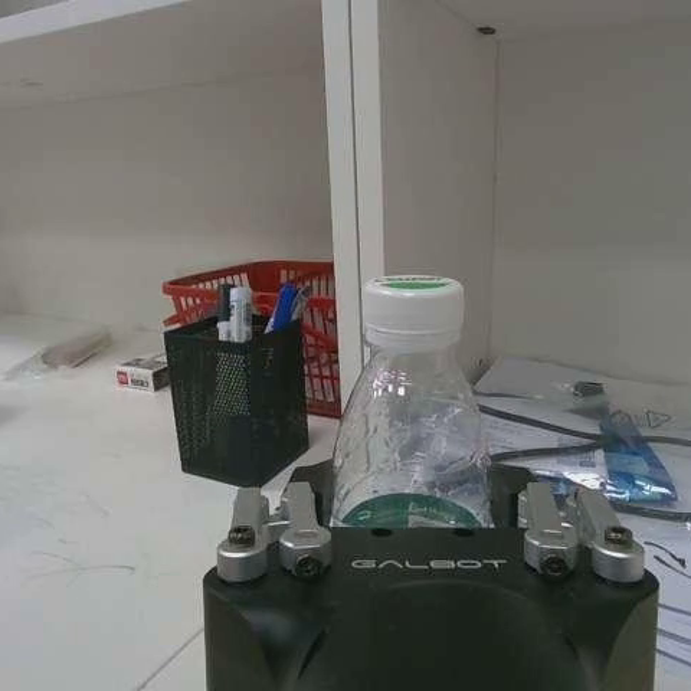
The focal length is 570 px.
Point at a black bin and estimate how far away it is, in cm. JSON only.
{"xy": [236, 392], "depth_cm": 38.4}
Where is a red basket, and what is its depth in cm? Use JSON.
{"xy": [195, 294], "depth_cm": 52.3}
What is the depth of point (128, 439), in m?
0.486
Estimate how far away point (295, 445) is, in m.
0.441
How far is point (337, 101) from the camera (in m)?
0.349
